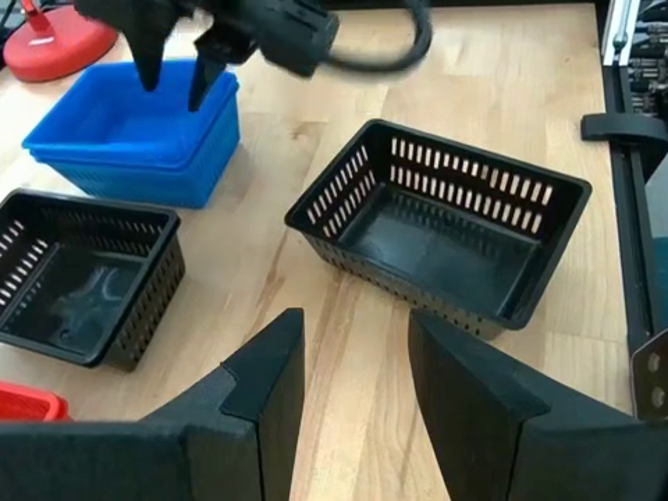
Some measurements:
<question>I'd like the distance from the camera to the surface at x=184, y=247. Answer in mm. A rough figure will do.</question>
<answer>around 356 mm</answer>
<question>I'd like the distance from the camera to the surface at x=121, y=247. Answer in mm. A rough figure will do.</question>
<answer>around 349 mm</answer>
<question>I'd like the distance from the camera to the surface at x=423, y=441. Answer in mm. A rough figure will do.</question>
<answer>around 252 mm</answer>
